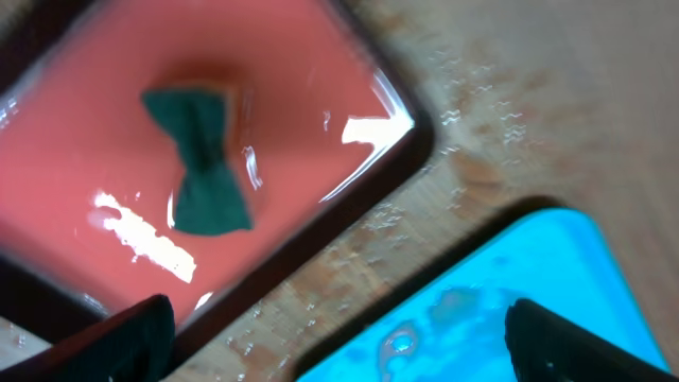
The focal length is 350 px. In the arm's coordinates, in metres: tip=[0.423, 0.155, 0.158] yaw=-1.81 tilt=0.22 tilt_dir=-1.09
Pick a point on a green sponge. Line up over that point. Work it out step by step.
Green sponge: at (187, 109)
Where the gripper would land: (303, 175)
Offset right in the image ~ -0.063 m
Offset up in the image ~ 0.045 m
Image right, in the arm's axes = (cos(yaw), sin(yaw)) = (cos(-1.81), sin(-1.81)) = (-0.237, -0.972)
Image up, in the arm's axes = (-sin(yaw), cos(yaw)) = (0.972, -0.237)
Move = offset right * image right + offset up * image up = -0.063 * (-0.237, -0.972) + 0.045 * (0.972, -0.237) = (0.059, 0.051) m
Target = tip + move = (0.423, 0.155) + (0.059, 0.051) = (0.482, 0.206) m
Distance to move = sqrt(0.059**2 + 0.051**2) = 0.078 m
Already lined up (within 0.02 m)? 0.078 >= 0.02, so no
